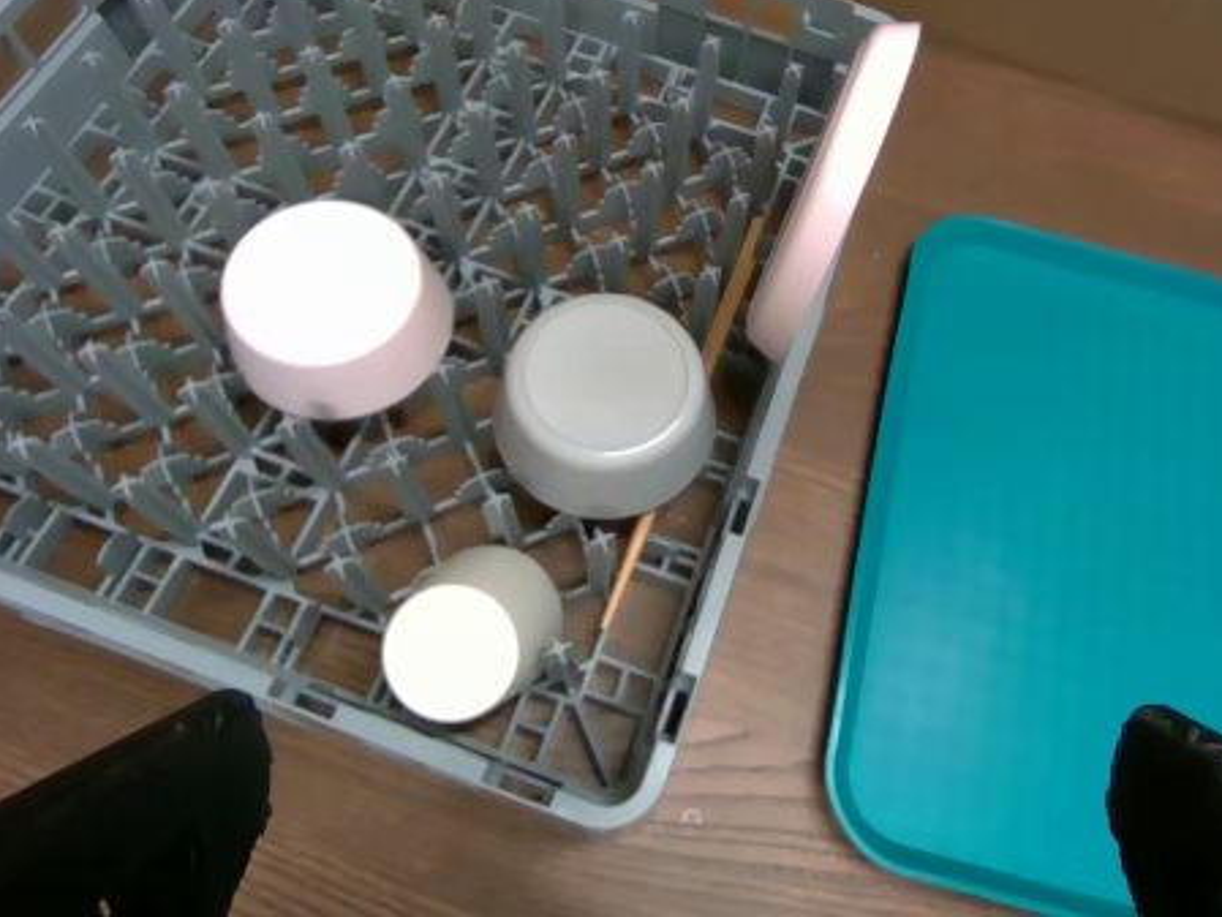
the white bowl seen at (333, 306) aperture needed: 10.5 centimeters
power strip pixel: Power strip not found
